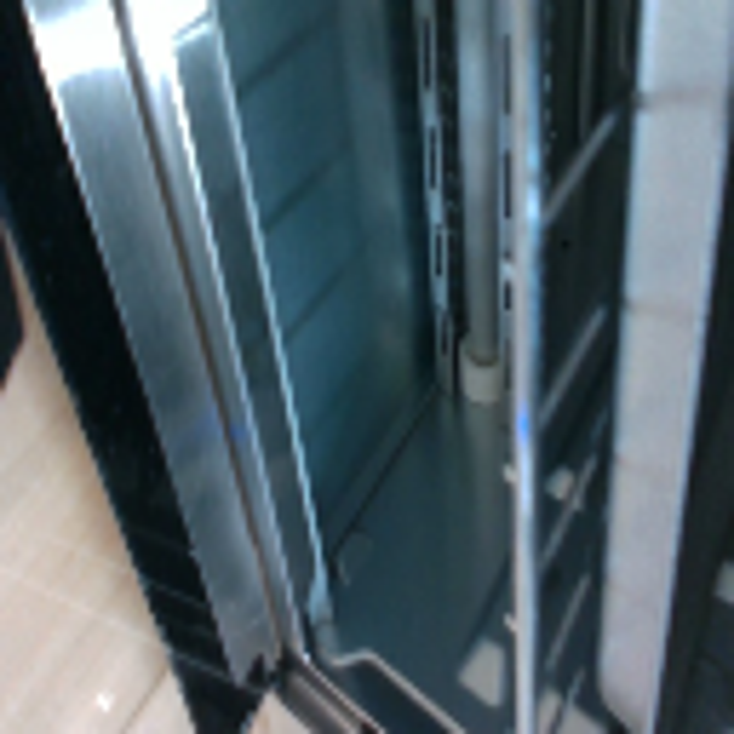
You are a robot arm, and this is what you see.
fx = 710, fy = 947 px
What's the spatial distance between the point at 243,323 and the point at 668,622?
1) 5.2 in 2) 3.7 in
2) 3.7 in
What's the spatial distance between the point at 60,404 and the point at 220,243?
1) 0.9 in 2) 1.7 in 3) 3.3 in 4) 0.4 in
2) 1.7 in
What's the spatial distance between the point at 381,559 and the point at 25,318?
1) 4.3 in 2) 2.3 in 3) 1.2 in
1) 4.3 in
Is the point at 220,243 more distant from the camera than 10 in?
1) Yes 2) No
2) No
